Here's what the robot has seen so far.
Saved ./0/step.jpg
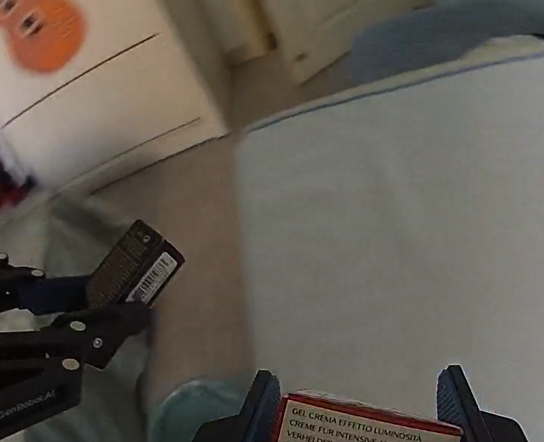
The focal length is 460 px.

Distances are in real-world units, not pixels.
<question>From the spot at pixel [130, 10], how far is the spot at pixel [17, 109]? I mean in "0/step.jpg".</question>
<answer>0.61 m.</answer>
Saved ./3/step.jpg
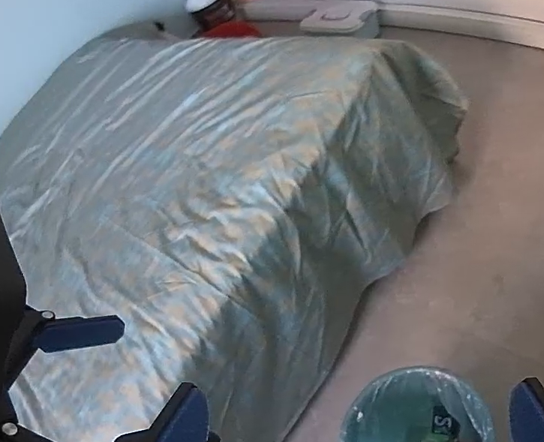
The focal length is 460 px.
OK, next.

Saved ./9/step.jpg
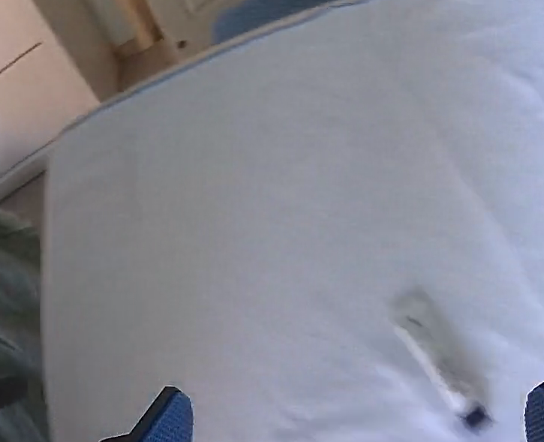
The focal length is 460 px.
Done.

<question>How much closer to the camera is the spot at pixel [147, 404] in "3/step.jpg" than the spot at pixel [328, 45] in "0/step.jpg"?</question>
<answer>1.17 m.</answer>
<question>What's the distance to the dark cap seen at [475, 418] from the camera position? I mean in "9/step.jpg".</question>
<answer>0.20 m.</answer>
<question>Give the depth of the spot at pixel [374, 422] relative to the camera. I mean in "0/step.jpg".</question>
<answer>0.09 m.</answer>
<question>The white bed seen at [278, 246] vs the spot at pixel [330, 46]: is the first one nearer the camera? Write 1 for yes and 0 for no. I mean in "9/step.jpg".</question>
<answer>1</answer>
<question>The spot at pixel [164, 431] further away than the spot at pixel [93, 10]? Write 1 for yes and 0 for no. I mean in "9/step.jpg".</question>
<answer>0</answer>
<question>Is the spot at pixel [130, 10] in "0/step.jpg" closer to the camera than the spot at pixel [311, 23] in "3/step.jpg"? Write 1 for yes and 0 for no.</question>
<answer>1</answer>
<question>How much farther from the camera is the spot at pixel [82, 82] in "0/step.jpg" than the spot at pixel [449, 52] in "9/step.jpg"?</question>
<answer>1.18 m.</answer>
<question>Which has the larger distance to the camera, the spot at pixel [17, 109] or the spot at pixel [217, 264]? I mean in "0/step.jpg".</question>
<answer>The spot at pixel [17, 109].</answer>
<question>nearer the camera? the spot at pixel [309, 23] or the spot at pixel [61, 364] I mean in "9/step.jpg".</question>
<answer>The spot at pixel [61, 364].</answer>
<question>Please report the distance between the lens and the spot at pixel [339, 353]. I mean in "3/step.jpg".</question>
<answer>1.00 m.</answer>
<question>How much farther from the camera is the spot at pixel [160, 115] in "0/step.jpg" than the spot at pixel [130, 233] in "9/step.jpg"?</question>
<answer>1.33 m.</answer>
